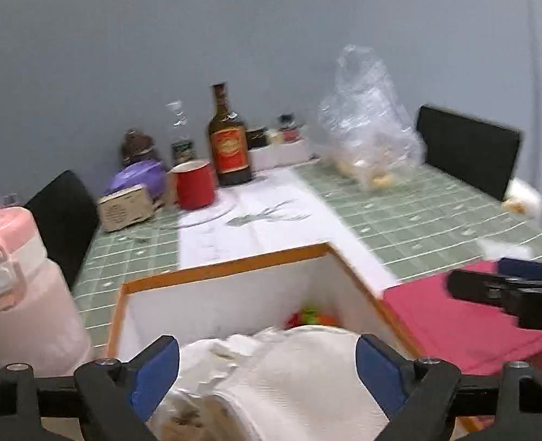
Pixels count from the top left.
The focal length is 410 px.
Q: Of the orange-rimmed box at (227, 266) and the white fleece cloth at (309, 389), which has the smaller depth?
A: white fleece cloth
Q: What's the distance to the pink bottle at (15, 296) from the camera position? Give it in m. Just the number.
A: 0.219
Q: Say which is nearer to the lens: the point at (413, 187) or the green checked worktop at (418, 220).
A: green checked worktop at (418, 220)
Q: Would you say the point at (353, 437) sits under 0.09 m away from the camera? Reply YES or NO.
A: NO
